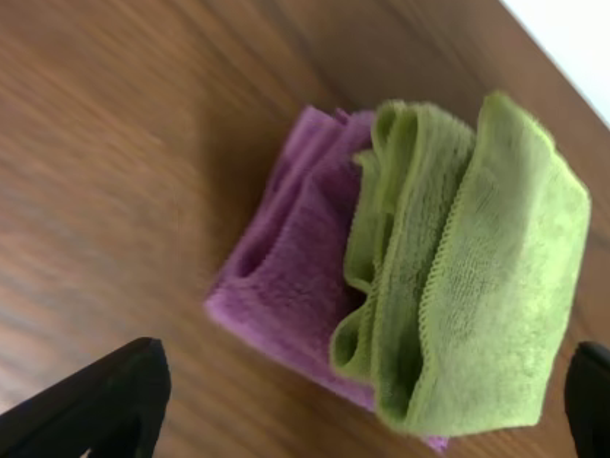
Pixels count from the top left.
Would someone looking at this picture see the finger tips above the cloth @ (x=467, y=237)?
no
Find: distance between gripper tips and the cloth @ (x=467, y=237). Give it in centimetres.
9.7 centimetres
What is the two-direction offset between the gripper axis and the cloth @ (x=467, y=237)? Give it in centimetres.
right: 4.1 centimetres / down: 2.1 centimetres
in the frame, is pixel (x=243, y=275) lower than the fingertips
no
